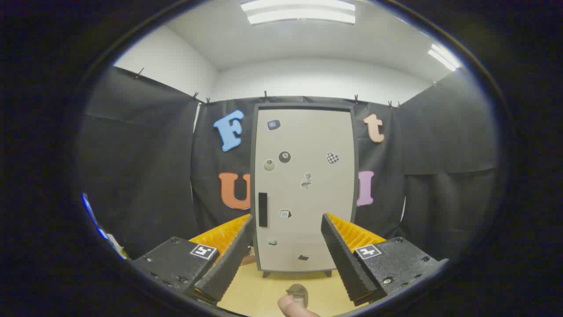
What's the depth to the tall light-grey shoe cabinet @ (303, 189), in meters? The depth is 0.475 meters.
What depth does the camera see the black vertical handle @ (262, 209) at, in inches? 18.7 inches, roughly.
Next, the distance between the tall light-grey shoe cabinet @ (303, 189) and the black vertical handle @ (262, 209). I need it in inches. Close to 6.4 inches.
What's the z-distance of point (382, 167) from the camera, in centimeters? Maybe 109.4 centimeters.
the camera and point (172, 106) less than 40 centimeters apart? No.
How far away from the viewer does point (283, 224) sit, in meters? 0.467 meters or so.
